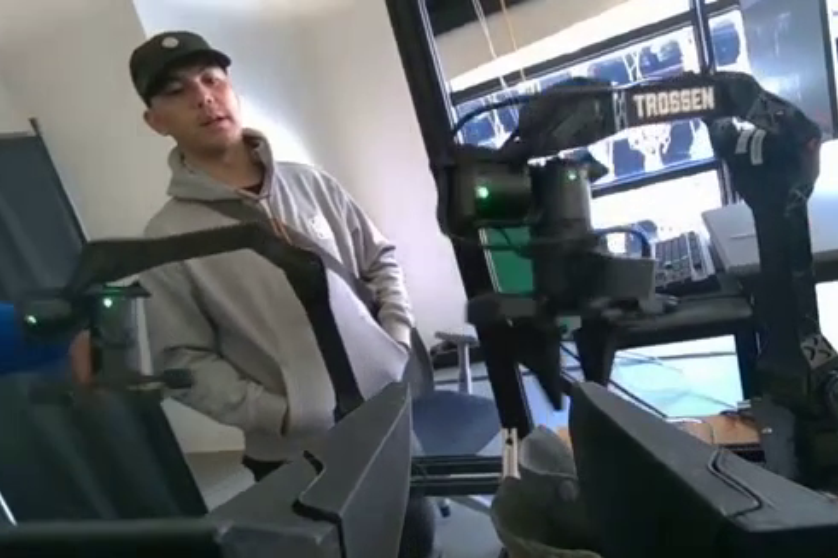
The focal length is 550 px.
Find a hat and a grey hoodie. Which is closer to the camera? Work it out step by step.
Hat: at (173, 48), depth ≈ 85.7 cm
Grey hoodie: at (272, 359), depth ≈ 97.0 cm
Compare the depths: 85.7 < 97.0
Closer: hat
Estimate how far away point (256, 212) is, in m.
0.961
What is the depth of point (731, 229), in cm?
137.3
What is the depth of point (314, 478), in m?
0.066
